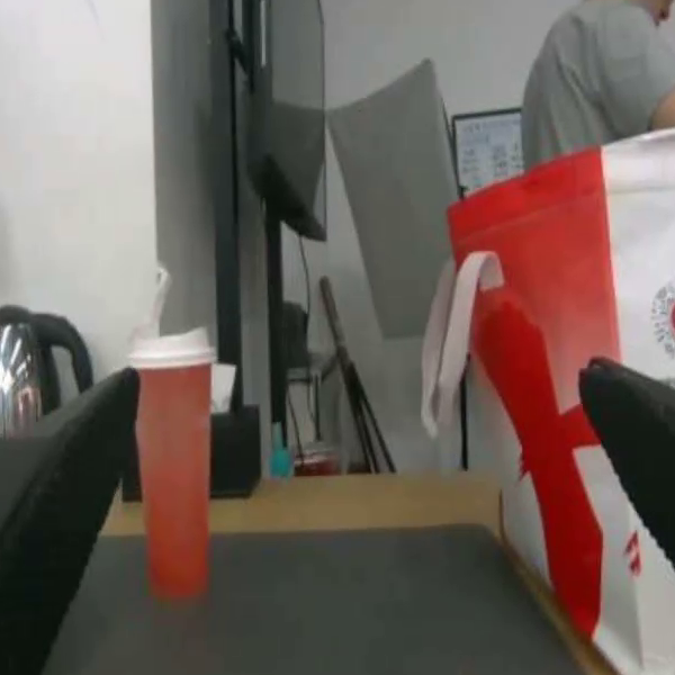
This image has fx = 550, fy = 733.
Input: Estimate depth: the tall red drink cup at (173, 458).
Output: 52.1 centimetres
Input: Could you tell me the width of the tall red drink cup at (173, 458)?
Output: 6.6 centimetres
